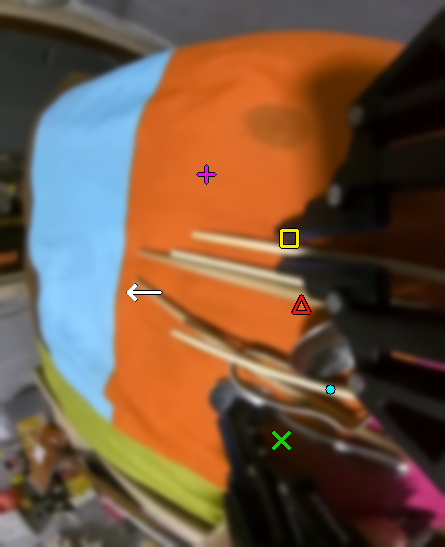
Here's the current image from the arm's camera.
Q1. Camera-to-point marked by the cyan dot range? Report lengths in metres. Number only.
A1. 0.112

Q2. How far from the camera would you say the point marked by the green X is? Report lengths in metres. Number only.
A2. 0.146

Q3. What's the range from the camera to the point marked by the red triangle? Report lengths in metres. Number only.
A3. 0.123

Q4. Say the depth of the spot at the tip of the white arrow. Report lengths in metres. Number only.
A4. 0.184

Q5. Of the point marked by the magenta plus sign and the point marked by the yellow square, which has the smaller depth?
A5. point marked by the yellow square

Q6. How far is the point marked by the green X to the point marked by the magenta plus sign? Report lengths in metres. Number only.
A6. 0.174

